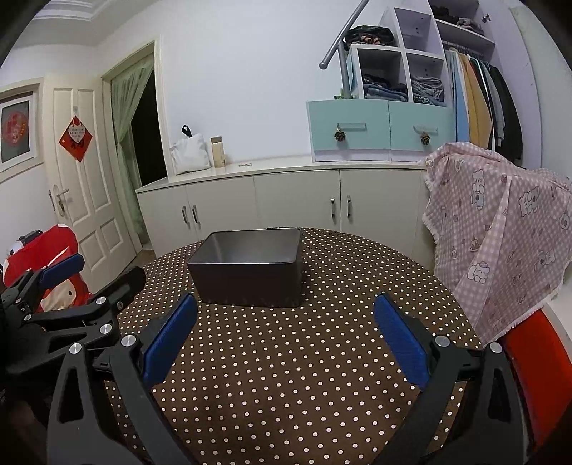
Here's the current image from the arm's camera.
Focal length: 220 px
What is the distance between the camera and the spot at (118, 269)? Use a full sentence.
The spot at (118, 269) appears at a camera distance of 165.1 cm.
Which is closest to the camera between the spot at (280, 393) and the box at (247, 268)? Use a full sentence.
Between the spot at (280, 393) and the box at (247, 268), the one closer to the camera is the spot at (280, 393).
Quick one: depth of the spot at (257, 389)? Use a full sentence.
In camera coordinates, the spot at (257, 389) has a depth of 16.6 cm.
Based on this photo, what's the distance between the spot at (424, 346) and the box at (247, 268)? Use a full sentence.
In the real scene, the spot at (424, 346) and the box at (247, 268) are separated by 20.7 cm, point to point.
What's the z-distance of the spot at (371, 160) from the camera? Use a full sentence.
Judging by eye, the spot at (371, 160) is 92.0 cm from the camera.
Taking 200 cm as the threshold, is the spot at (346, 222) beyond it from the camera? Return a boolean.
false
How far does the camera sit from the spot at (424, 346)? Use a full sentence.
The image puts the spot at (424, 346) at a depth of 6.6 cm.
Give the depth of the spot at (266, 140) relative to the camera. Use a full sentence.
The distance from the camera to the spot at (266, 140) is 128.7 cm.
